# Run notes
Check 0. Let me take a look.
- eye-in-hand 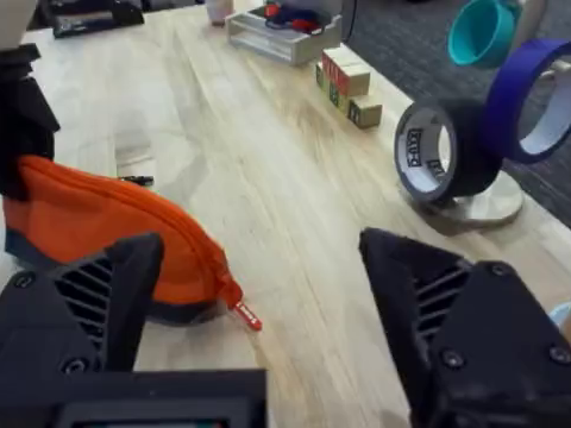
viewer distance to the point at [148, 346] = 13.3 in.
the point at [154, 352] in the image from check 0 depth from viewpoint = 13.1 in.
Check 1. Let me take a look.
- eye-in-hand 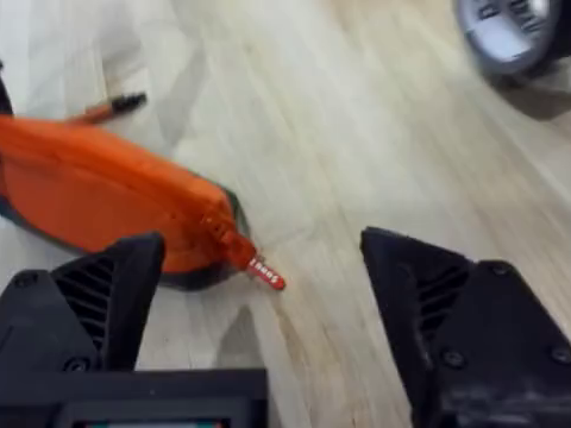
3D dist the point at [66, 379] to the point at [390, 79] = 12.1 in.
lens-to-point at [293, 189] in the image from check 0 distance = 18.7 in.
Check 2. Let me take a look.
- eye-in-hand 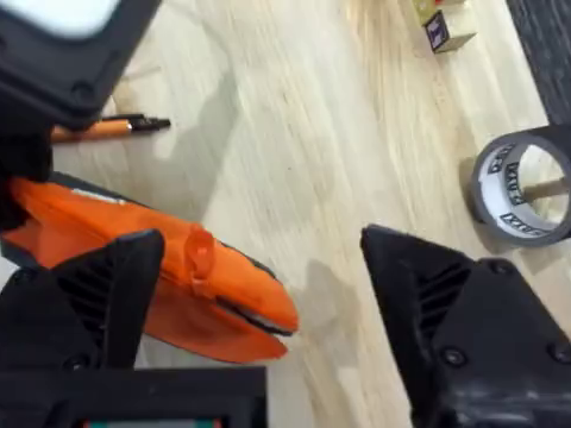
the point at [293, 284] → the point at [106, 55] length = 11.6 in.
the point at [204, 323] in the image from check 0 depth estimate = 13.8 in.
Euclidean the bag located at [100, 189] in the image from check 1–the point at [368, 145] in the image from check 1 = 7.2 in.
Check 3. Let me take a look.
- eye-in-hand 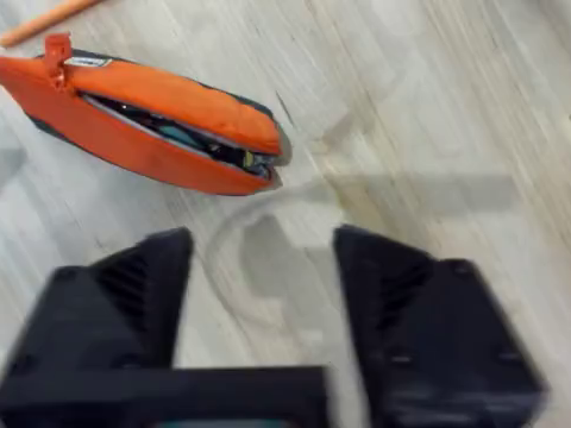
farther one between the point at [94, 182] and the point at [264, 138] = The point at [94, 182].
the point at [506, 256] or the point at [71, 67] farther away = The point at [506, 256].
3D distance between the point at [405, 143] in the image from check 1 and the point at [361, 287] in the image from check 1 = 4.3 in.
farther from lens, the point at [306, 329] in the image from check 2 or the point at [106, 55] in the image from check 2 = The point at [306, 329] in the image from check 2.
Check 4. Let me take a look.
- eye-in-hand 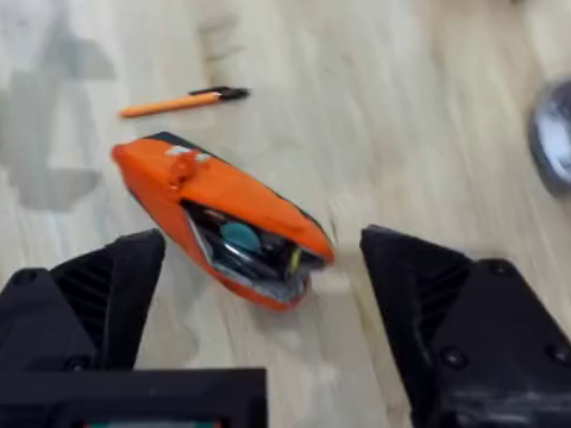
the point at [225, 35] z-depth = 18.1 in.
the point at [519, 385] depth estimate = 4.1 in.
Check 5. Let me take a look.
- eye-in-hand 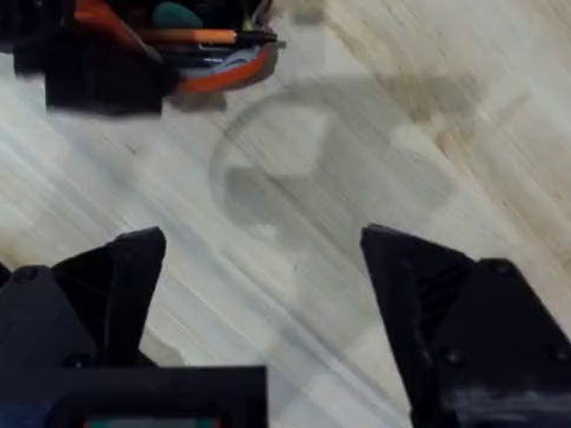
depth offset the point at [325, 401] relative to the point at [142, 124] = 3.7 in.
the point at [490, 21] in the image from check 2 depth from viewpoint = 17.9 in.
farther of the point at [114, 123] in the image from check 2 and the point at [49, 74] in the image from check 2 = The point at [114, 123] in the image from check 2.
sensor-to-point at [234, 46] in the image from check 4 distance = 18.1 in.
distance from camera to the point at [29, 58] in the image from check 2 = 3.7 in.
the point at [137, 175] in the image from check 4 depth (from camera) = 15.3 in.
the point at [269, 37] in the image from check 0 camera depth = 29.1 in.
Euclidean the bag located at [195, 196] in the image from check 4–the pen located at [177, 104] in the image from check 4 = 5.7 in.
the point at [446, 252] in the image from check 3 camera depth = 14.8 in.
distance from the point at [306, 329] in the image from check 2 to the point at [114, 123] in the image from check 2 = 9.2 in.
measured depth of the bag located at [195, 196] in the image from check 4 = 14.2 in.
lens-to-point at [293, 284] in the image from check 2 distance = 14.6 in.
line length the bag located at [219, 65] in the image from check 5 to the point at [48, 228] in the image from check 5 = 9.9 in.
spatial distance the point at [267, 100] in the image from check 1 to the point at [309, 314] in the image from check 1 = 7.2 in.
